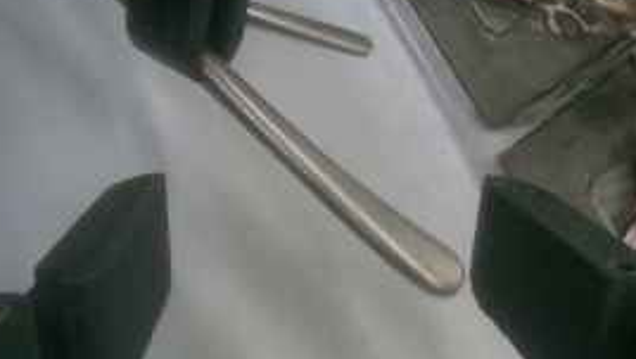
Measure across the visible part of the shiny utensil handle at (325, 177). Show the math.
True span ≈ 9.3 cm
Edge pixels: (209, 81), (457, 287)
Apparent span = √((457 - 209)² + (287 - 81)²) = 322 px
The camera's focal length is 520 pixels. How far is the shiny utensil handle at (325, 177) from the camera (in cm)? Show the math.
Distance from the camera = focal length × true span / apparent span = 520 × 9.3 / 322 = 15.0 cm
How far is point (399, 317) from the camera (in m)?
0.191
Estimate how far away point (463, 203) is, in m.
0.236
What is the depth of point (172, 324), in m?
0.156
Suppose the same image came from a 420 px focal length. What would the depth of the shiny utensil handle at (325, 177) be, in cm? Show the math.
Distance from the camera = focal length × true span / apparent span = 420 × 9.3 / 322 = 12.1 cm
